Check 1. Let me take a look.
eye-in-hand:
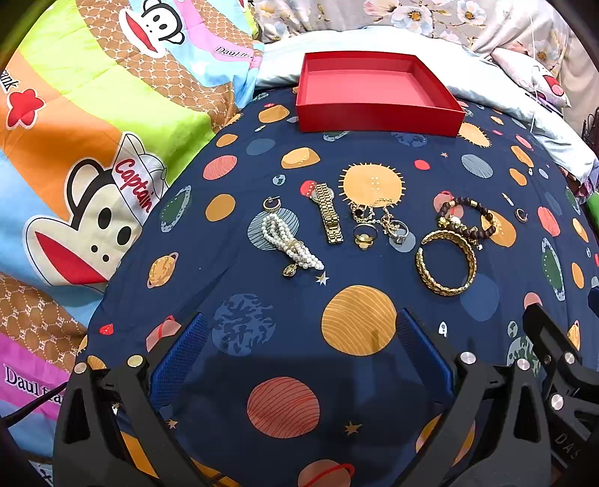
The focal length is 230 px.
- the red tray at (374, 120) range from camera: 263 millimetres
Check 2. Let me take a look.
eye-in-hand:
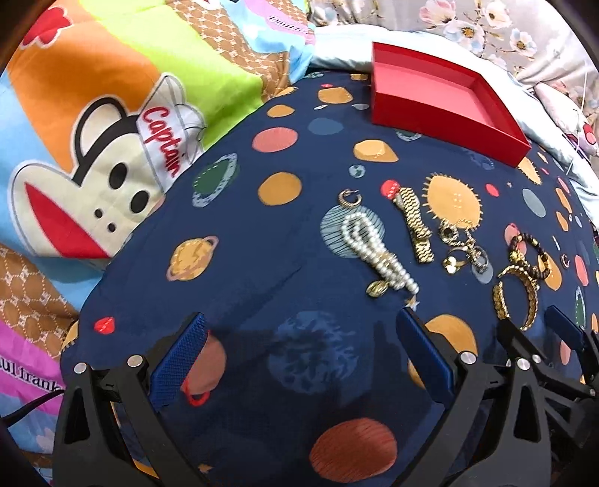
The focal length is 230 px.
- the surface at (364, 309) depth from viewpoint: 134 millimetres
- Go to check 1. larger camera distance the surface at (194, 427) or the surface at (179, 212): the surface at (179, 212)
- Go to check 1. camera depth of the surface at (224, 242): 208 millimetres
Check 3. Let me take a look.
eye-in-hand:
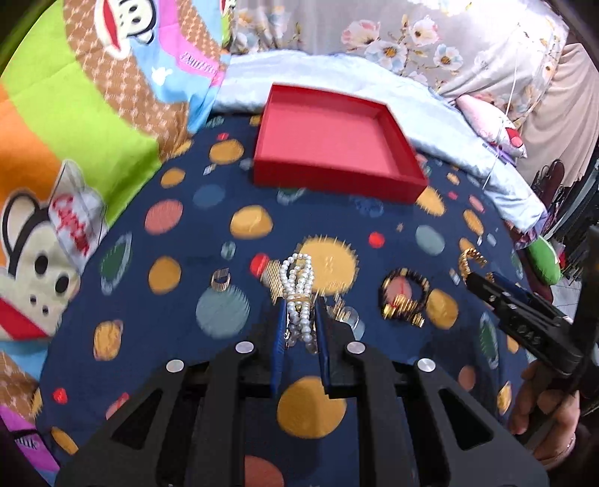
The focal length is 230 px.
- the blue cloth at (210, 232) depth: 232 millimetres
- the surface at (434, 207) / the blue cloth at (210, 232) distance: 336 millimetres
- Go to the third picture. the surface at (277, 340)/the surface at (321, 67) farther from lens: the surface at (321, 67)
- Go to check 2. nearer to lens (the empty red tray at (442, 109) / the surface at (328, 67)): the empty red tray at (442, 109)
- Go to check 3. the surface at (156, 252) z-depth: 206 millimetres
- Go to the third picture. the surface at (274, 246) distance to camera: 234 millimetres
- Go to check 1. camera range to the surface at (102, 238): 206 millimetres
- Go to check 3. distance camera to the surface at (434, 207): 330 millimetres
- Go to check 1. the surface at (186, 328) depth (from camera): 90 millimetres
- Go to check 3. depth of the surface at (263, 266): 218 millimetres
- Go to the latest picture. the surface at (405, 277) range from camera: 238 millimetres
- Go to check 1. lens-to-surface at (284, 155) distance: 269 millimetres
